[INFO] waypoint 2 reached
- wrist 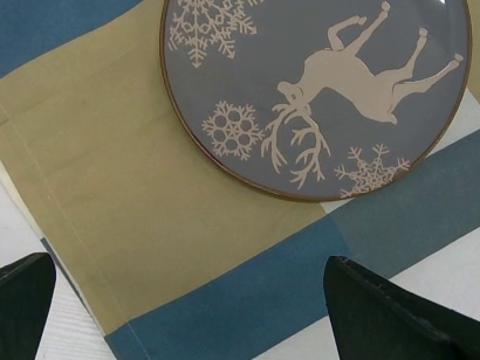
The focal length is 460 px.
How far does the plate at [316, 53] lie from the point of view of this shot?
Roughly 0.333m
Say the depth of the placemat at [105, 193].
Roughly 0.316m
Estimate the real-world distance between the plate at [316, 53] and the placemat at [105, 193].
Roughly 0.178m
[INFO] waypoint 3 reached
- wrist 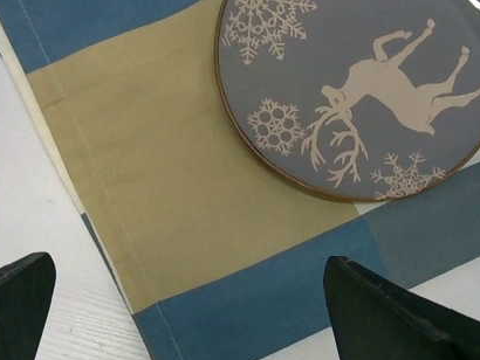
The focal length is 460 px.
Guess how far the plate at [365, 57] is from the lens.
Roughly 0.351m
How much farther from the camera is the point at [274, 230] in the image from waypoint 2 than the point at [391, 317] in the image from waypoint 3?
0.228m
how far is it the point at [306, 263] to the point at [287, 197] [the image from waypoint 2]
Roughly 0.050m
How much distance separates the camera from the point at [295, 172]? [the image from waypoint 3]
Roughly 0.332m
